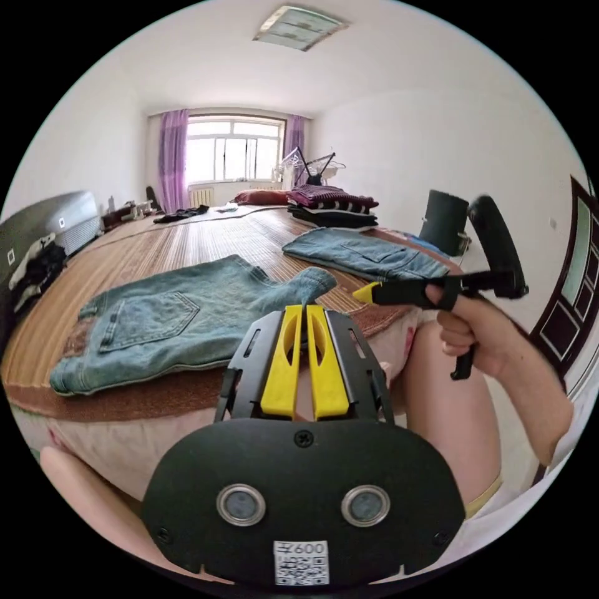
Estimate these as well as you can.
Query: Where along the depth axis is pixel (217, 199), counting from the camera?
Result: 3.57 m.
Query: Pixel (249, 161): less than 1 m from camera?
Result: No.
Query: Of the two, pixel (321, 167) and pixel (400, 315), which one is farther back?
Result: Pixel (321, 167).
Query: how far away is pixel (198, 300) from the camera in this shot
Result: 0.34 m.
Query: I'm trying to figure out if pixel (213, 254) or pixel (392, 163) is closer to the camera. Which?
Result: Pixel (213, 254).
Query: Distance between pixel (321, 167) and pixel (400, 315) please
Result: 3.58 m.
